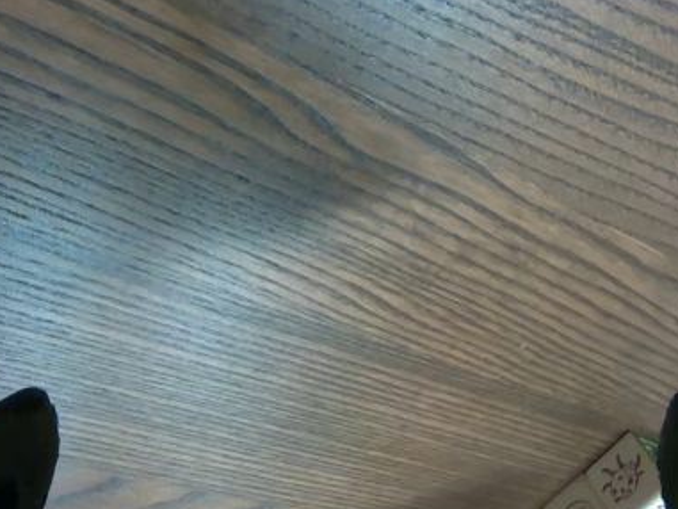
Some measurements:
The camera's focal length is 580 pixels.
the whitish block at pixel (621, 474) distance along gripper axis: 4.3 in.
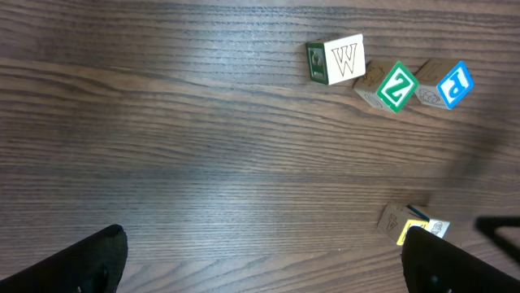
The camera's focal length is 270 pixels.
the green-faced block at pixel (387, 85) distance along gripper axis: 5.1 in.
